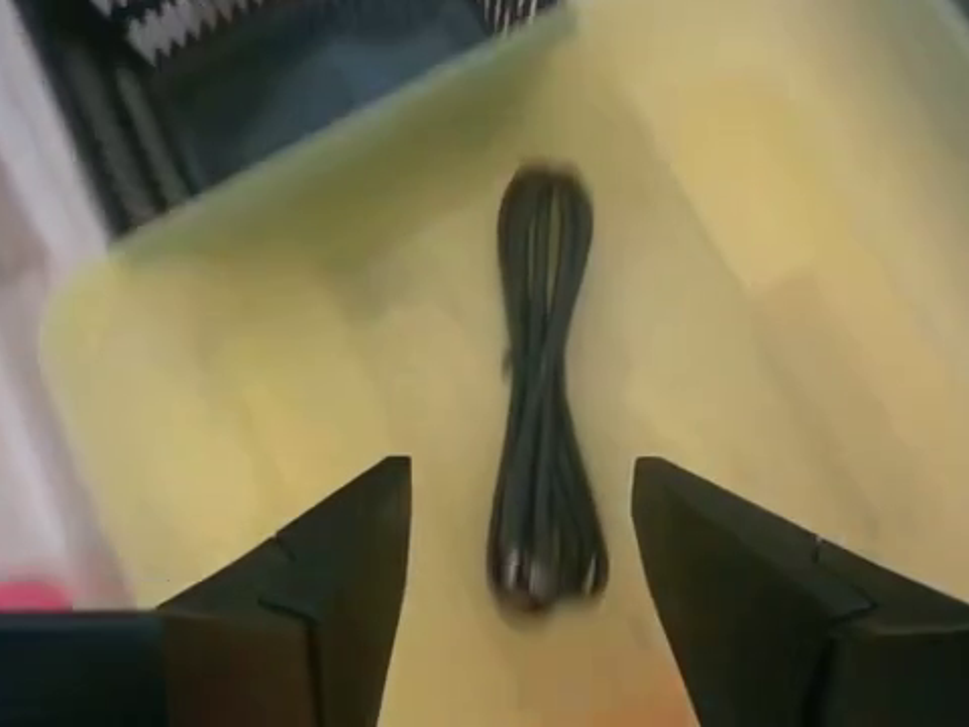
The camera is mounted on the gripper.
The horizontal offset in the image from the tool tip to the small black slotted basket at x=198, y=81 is 12 centimeters to the left.
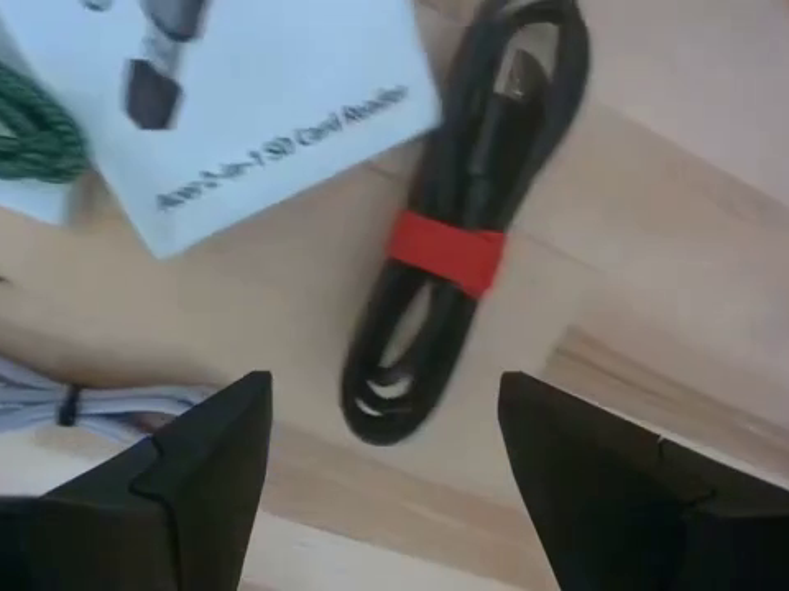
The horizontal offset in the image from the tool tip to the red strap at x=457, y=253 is 2 centimeters to the right.
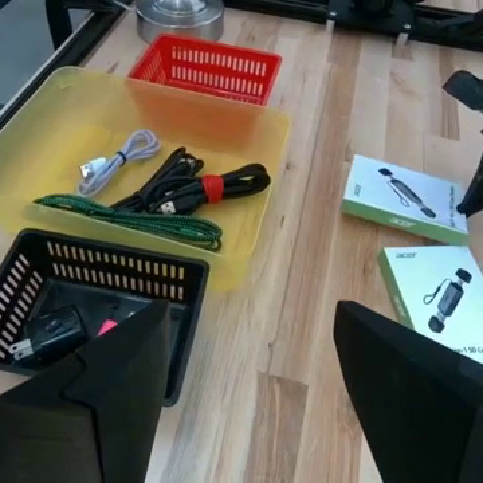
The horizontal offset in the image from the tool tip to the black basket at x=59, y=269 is 14 centimeters to the left.
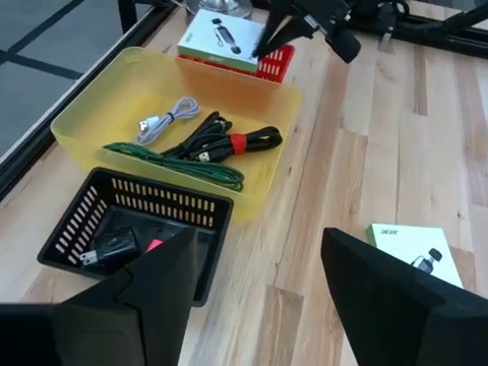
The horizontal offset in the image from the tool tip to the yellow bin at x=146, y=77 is 14 centimeters to the left.
